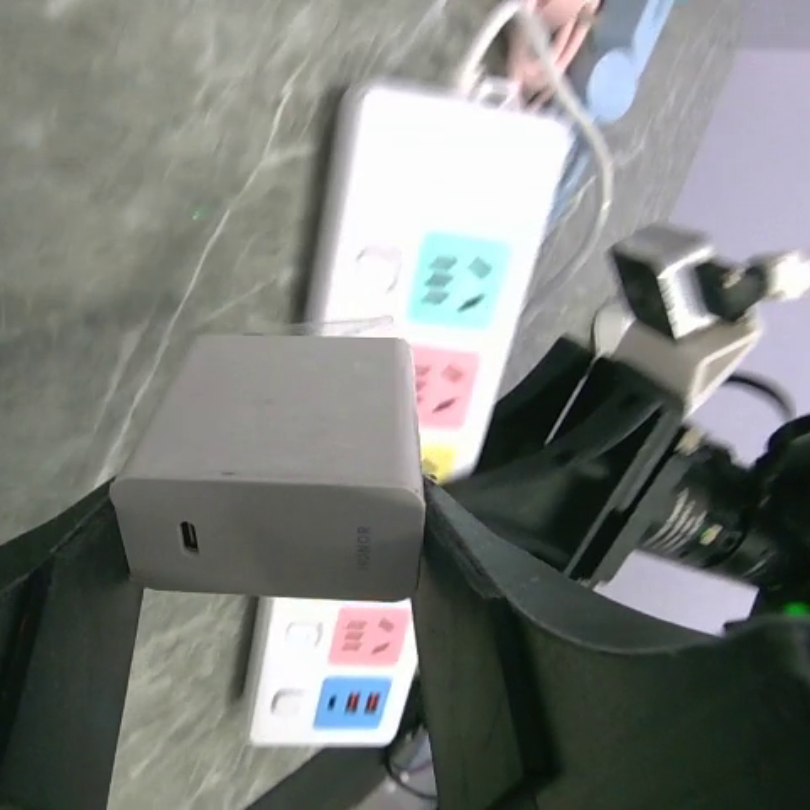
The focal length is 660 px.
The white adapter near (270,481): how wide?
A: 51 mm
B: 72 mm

A

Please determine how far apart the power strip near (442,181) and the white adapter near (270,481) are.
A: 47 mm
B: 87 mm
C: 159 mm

C

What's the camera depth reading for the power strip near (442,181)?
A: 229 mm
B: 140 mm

A

